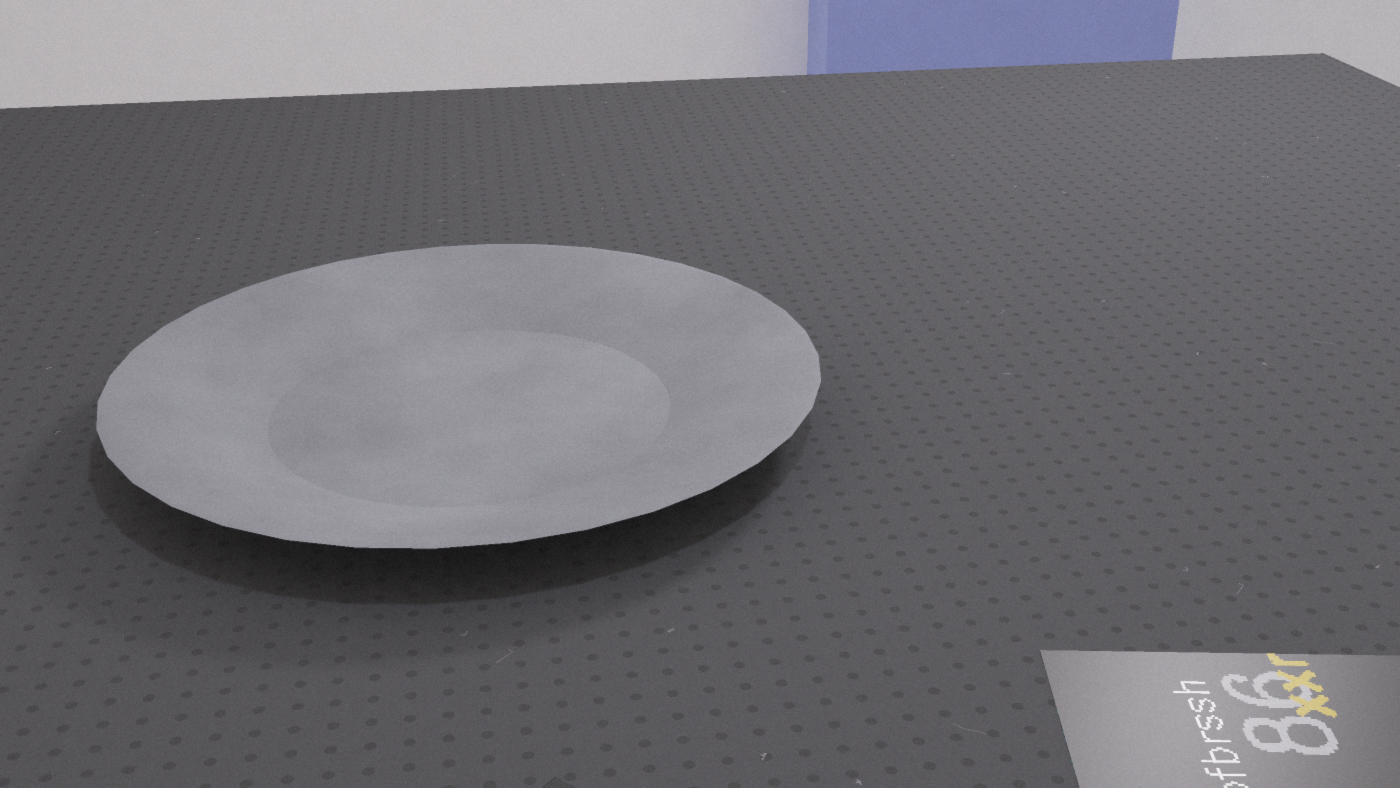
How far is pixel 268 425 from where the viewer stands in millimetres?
462

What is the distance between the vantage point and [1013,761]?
0.327 m

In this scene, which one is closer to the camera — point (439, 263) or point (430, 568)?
point (430, 568)

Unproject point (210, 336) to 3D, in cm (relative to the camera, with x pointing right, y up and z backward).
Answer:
(-15.8, 1.9, -49.5)

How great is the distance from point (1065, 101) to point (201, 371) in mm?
504

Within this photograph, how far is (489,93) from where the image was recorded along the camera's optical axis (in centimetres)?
83.1

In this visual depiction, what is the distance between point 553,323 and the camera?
1.732 feet

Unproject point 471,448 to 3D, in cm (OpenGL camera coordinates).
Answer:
(-6.7, -1.6, -44.8)

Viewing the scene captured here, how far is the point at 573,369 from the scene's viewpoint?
1.634 ft

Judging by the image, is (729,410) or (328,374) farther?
(328,374)

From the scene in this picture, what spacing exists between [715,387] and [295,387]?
13.4cm

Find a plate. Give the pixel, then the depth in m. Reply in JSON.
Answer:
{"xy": [458, 396], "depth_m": 0.480}

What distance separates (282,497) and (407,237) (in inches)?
9.20

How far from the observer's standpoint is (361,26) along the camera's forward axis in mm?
2229

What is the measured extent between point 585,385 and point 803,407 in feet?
0.269

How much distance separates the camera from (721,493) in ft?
1.417

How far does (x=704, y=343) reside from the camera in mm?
500

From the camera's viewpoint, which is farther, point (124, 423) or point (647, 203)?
point (647, 203)
